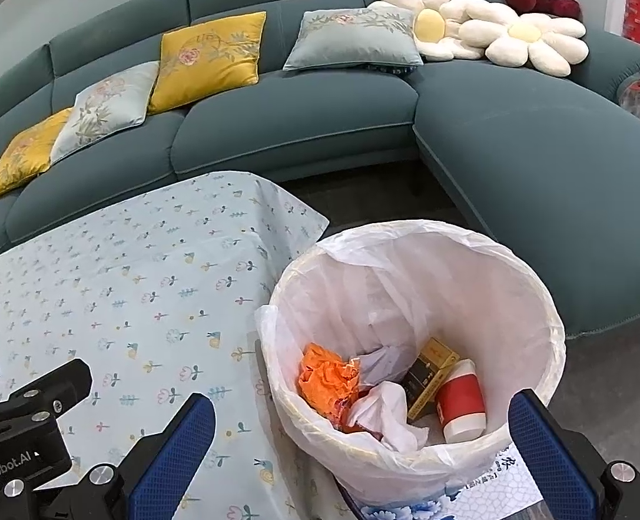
Query: Depth of the surface at (x=426, y=244) from the viewer? Roughly is fine.
Result: 37 centimeters, roughly.
Query: Which object lies further away from the lens, the surface at (x=639, y=176) or the surface at (x=109, y=487)?
Result: It would be the surface at (x=639, y=176).
Query: Going by depth from the camera, is the surface at (x=404, y=106) the nearer one relative to the surface at (x=618, y=420)? Reply YES or NO.
Result: NO
